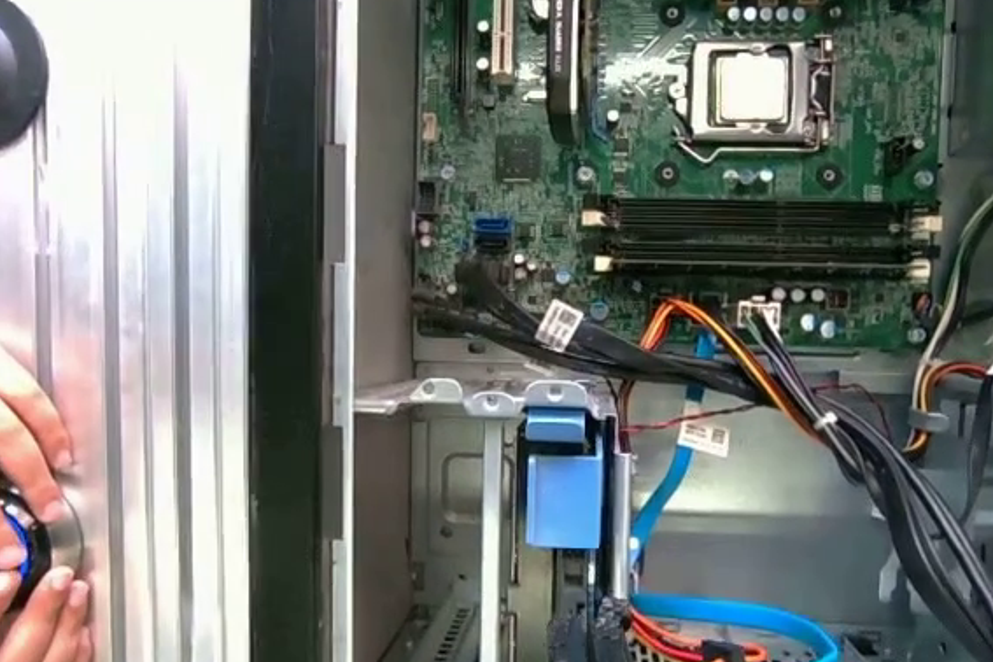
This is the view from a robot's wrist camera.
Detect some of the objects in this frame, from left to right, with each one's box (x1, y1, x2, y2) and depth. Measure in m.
- blue plastic latch: [525, 408, 587, 445]; 0.192 m
- blue plastic latch: [525, 419, 606, 550]; 0.198 m
- black RAM slot: [602, 198, 907, 238]; 0.322 m
- black RAM slot: [604, 243, 914, 278]; 0.317 m
- black round disc: [655, 161, 680, 187]; 0.327 m
- black round disc: [658, 2, 685, 26]; 0.324 m
- silver CPU processor: [673, 37, 834, 151]; 0.319 m
- black round disc: [816, 165, 844, 191]; 0.322 m

